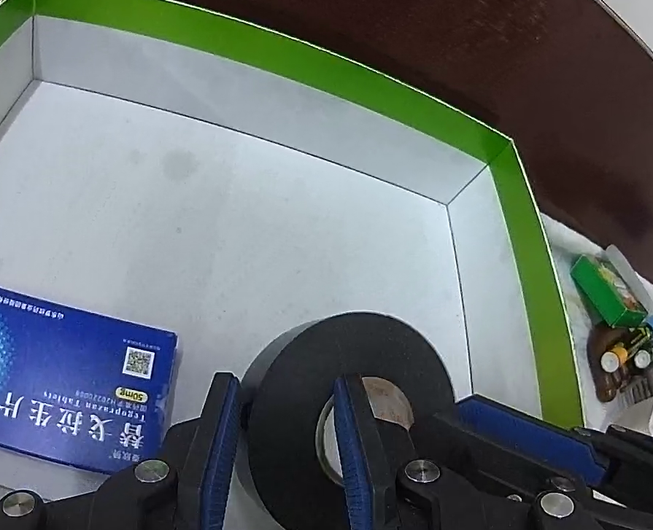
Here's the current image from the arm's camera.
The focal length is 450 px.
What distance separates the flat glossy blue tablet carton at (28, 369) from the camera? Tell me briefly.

0.116 meters or so.

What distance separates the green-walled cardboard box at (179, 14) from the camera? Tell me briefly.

0.171 meters or so.

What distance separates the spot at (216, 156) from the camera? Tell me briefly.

0.216 meters or so.

